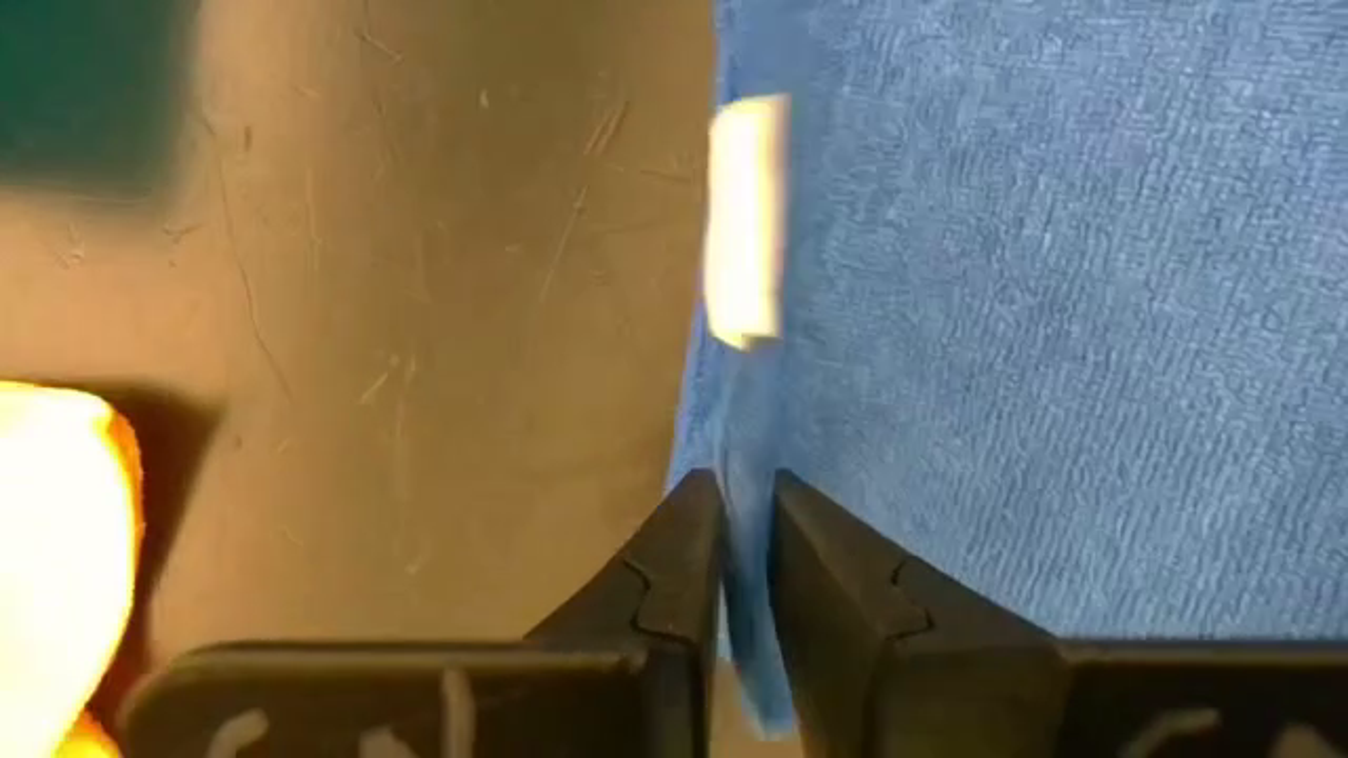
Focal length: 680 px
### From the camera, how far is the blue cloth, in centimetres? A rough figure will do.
about 11 cm

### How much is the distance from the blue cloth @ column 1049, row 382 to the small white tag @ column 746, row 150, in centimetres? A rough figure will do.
about 7 cm

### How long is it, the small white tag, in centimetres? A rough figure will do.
about 5 cm

